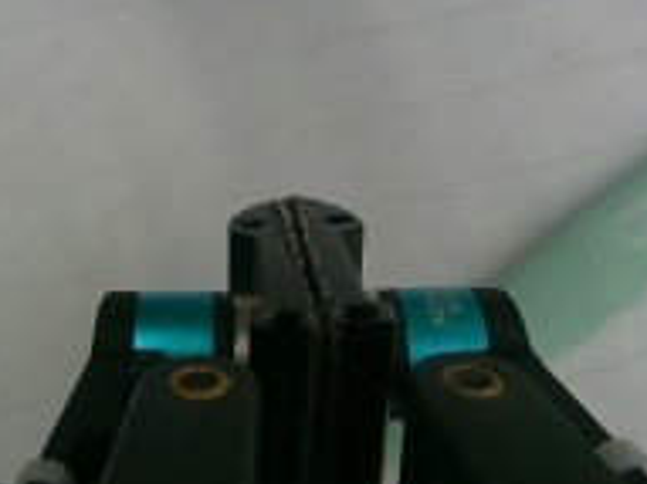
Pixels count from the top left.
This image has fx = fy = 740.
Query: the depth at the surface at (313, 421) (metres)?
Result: About 0.07 metres.
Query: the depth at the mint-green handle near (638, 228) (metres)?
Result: About 0.15 metres.
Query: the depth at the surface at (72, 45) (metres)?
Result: About 0.14 metres.
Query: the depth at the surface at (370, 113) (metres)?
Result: About 0.15 metres.
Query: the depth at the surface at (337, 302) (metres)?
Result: About 0.07 metres.
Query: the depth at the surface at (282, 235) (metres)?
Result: About 0.09 metres.
